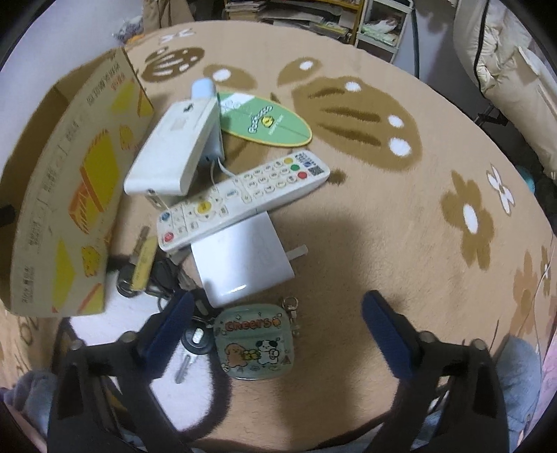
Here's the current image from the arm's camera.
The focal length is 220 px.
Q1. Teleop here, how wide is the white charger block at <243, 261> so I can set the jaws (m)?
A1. around 0.060 meters

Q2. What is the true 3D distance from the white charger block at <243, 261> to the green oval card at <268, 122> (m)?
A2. around 0.142 meters

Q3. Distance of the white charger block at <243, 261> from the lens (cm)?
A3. around 14.0 centimeters

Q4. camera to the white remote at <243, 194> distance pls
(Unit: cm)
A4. around 15.7 centimeters

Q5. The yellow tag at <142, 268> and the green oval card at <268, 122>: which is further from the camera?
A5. the green oval card

